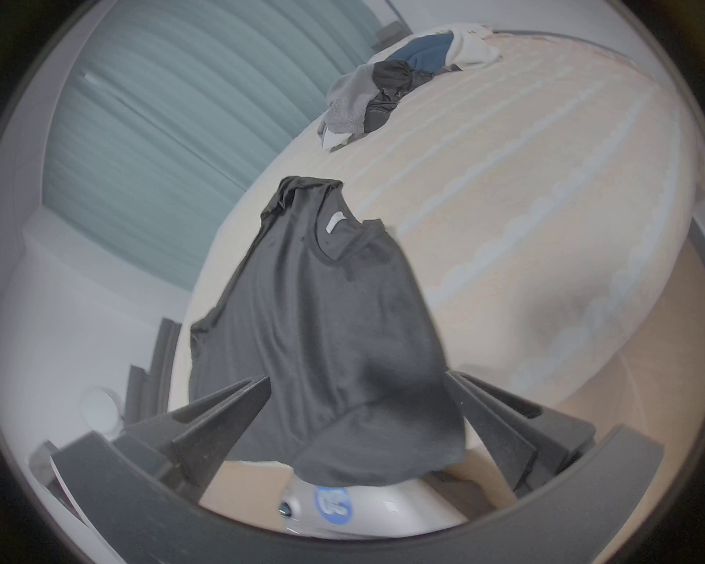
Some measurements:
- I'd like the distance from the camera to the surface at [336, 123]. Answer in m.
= 0.311
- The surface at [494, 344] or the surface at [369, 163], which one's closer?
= surface at [494, 344]
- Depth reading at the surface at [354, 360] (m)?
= 0.141
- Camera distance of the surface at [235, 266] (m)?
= 0.457
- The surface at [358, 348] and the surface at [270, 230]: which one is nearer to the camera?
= surface at [358, 348]
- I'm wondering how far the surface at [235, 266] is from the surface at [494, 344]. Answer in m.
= 0.541
